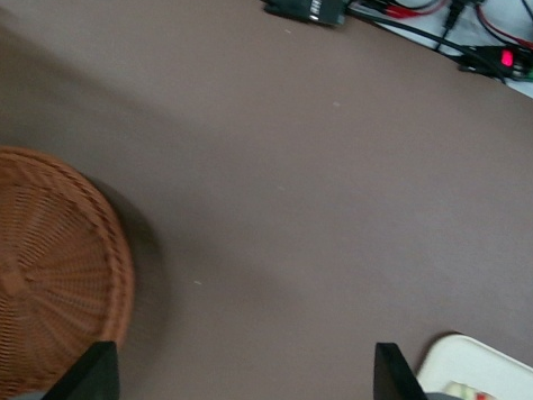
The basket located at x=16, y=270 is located 17 in from the end effector's fingertips.
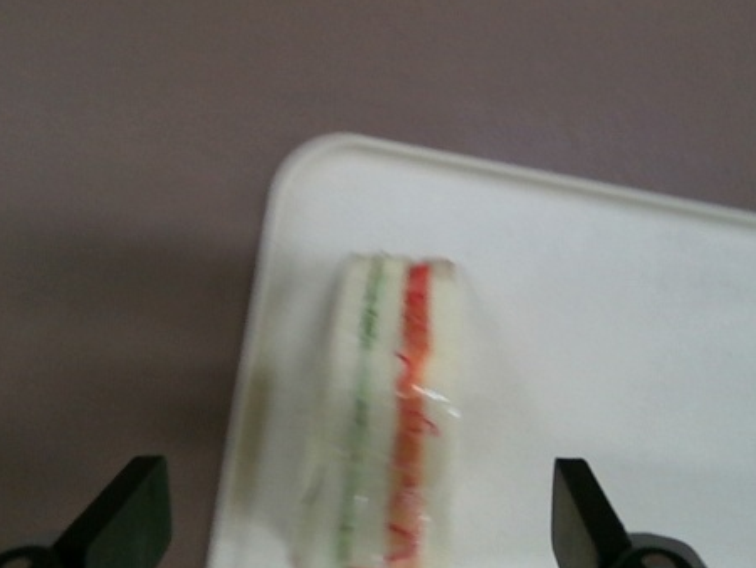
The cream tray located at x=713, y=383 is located 9 in from the end effector's fingertips.
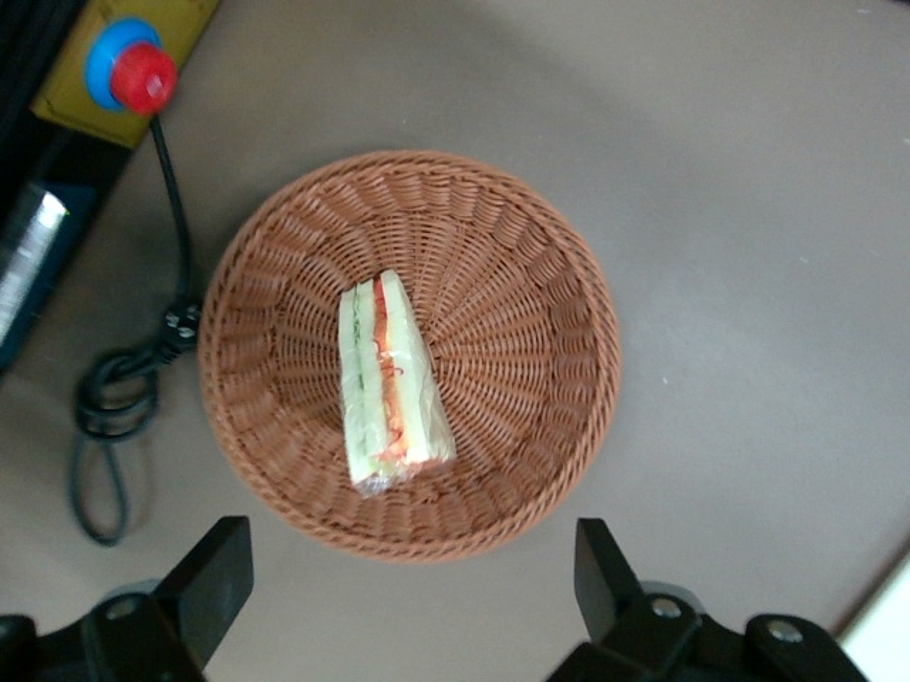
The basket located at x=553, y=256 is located 10 in from the end effector's fingertips.
